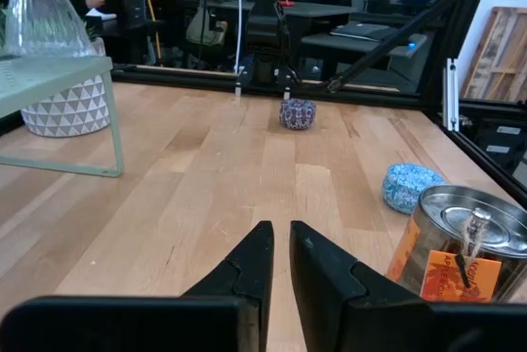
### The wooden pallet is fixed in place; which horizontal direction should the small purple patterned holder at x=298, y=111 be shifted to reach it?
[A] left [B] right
B

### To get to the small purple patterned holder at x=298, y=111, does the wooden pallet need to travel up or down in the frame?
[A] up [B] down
B

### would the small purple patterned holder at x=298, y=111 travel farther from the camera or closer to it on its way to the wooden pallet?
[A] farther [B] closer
A

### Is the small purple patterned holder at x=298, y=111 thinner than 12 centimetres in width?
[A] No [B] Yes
B

